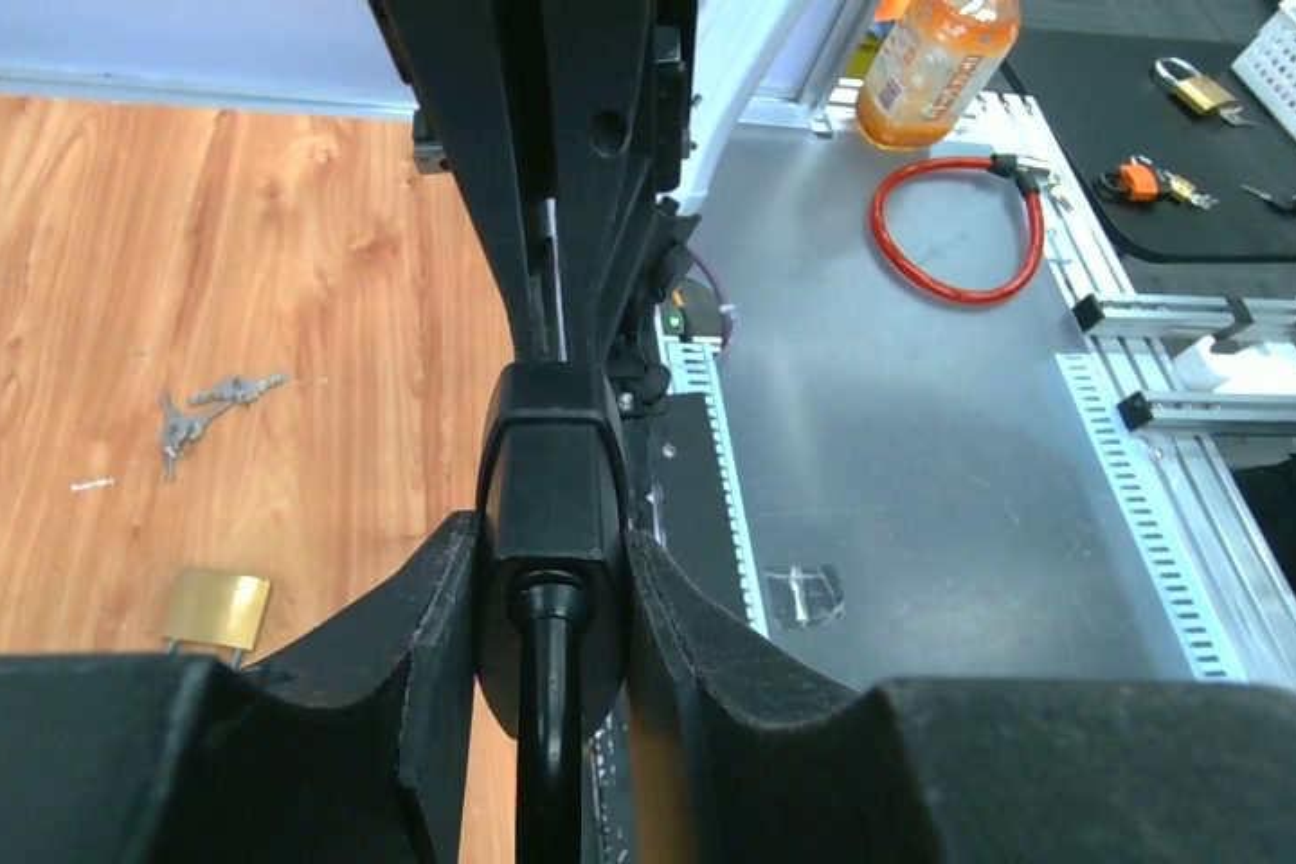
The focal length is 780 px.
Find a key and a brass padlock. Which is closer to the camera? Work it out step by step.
Key: pixel (238, 391), depth ≈ 57.0 cm
Brass padlock: pixel (1203, 94), depth ≈ 97.2 cm
Compare the depths: 57.0 < 97.2
Answer: key
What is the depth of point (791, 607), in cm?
55.7
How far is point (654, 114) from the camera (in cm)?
18.6
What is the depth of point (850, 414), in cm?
64.7
